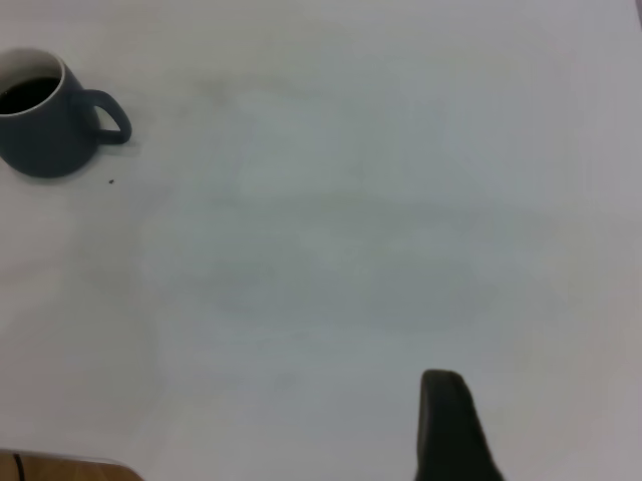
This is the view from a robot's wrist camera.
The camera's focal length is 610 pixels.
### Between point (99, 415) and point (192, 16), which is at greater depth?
point (192, 16)

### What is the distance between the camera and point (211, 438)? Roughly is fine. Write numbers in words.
forty-five centimetres

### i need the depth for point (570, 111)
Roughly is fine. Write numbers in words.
sixty-two centimetres

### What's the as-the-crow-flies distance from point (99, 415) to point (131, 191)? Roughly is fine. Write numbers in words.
twenty-one centimetres

